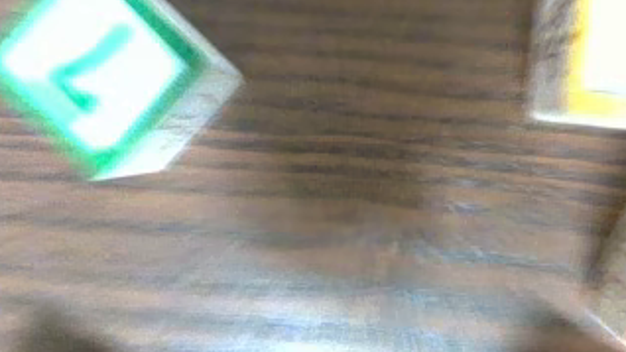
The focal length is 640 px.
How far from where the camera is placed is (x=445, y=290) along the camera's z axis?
0.148 meters

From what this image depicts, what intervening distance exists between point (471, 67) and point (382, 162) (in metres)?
0.029

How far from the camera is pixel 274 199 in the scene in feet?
0.494

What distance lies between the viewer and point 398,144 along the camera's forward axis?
0.147 metres

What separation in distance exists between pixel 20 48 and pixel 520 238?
0.358ft

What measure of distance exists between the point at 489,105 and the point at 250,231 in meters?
0.062

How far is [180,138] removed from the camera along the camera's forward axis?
0.144 meters

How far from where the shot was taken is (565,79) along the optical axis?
117 millimetres

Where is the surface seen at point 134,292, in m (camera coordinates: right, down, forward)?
(-0.042, 0.028, 0.155)

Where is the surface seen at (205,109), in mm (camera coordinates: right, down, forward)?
(-22, -14, 142)

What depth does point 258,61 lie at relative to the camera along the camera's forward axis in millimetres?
149

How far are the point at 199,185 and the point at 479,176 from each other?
0.065 m

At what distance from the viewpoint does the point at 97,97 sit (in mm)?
122

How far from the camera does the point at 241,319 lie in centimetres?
15.3

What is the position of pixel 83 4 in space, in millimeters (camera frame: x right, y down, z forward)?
(-40, -30, 121)

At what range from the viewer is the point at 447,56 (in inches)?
5.71

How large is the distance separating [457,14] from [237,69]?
2.00 inches

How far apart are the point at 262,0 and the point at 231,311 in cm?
7.2

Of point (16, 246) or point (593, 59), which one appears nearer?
point (593, 59)

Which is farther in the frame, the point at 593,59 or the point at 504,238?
the point at 504,238

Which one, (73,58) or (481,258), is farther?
(481,258)
